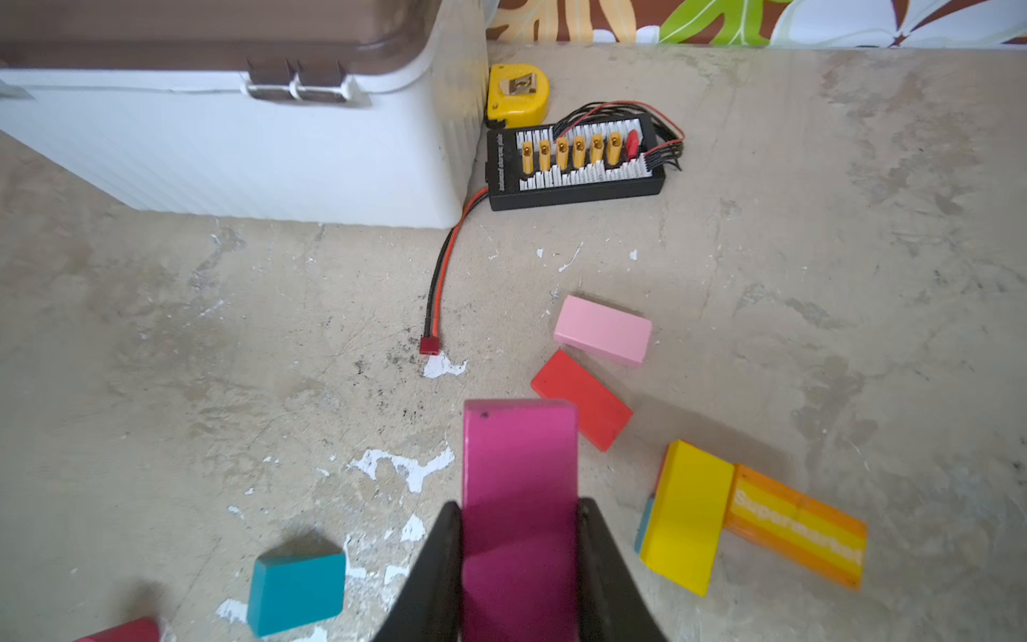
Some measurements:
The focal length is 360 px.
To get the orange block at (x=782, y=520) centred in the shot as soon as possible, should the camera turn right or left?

right

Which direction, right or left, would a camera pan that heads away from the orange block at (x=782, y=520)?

left

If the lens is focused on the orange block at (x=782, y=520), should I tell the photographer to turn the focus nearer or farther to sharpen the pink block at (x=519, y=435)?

nearer

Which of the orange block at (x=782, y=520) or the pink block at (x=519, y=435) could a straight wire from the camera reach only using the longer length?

the orange block

